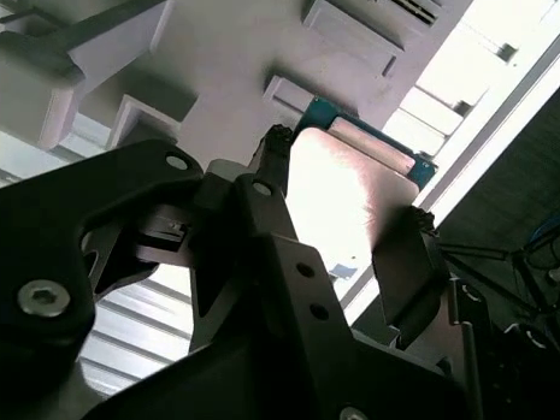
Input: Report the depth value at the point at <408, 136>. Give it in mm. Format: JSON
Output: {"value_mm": 305}
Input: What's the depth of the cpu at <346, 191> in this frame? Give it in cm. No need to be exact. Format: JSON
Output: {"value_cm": 14}
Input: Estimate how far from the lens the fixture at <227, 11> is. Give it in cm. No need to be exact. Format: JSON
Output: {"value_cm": 27}
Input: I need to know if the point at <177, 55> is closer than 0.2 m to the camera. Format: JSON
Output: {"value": false}
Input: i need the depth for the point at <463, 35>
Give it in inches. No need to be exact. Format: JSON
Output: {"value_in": 11}
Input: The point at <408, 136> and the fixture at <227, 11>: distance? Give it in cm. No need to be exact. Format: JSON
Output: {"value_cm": 13}
